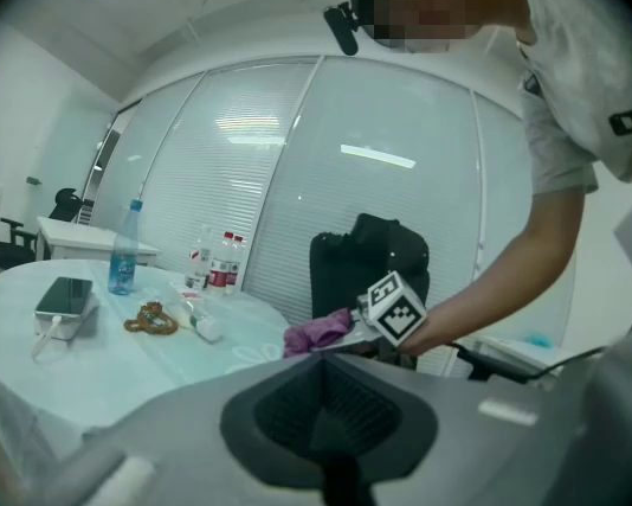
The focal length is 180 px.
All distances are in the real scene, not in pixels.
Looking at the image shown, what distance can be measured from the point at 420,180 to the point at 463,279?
543 mm

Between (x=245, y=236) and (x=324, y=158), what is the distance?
0.581 m

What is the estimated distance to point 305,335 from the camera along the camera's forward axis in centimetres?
28.9

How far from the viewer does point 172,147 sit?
104.8 cm

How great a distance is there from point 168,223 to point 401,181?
1.399 m

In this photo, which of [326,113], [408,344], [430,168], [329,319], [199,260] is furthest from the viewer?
[326,113]

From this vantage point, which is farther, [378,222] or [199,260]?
[378,222]

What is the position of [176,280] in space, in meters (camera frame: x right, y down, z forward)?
(-0.564, 0.102, 0.604)

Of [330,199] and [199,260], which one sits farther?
[330,199]

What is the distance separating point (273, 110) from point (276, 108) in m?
0.024

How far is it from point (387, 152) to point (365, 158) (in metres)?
0.131

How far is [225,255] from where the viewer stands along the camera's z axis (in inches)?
23.66

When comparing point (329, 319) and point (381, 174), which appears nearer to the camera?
point (329, 319)

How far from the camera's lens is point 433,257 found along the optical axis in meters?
0.782

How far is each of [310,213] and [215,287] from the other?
1.760 feet

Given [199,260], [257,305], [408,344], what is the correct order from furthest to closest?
[257,305] → [199,260] → [408,344]

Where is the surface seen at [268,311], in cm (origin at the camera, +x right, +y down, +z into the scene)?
(-16.4, 19.8, 57.6)

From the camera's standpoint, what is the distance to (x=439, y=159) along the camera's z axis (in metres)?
0.826

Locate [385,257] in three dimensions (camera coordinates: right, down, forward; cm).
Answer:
(24.7, 1.5, 61.4)

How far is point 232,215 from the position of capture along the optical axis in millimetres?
906

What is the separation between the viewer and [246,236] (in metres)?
0.878

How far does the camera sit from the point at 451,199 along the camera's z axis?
79.7cm

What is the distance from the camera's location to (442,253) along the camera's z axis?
0.778m
